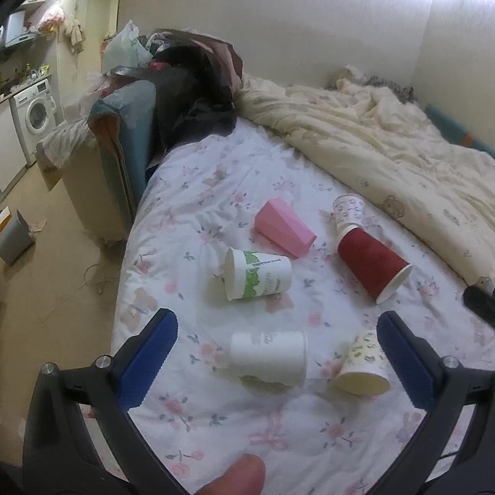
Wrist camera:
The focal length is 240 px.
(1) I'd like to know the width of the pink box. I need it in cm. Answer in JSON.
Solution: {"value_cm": 5.8}
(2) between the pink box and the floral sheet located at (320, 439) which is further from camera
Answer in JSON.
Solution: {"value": "pink box"}
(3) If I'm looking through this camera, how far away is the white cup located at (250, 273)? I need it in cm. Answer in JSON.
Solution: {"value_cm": 28.8}
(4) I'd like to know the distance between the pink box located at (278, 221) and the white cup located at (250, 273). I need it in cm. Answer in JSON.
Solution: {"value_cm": 12.2}
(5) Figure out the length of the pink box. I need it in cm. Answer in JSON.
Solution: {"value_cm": 10.0}
